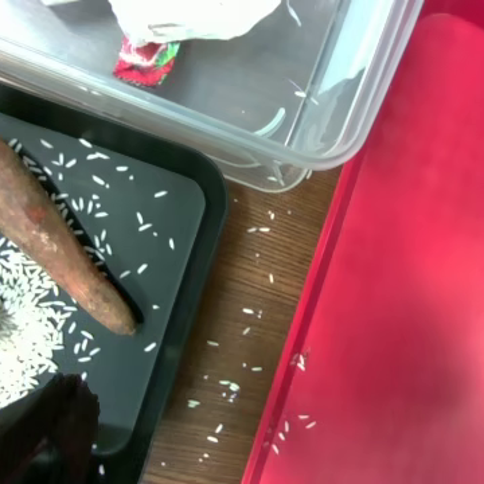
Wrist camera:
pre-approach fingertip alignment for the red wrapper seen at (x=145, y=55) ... left 8.2 cm, up 6.1 cm
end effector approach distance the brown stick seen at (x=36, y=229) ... 11.8 cm
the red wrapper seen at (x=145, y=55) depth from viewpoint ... 22.4 cm
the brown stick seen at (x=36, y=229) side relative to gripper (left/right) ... left
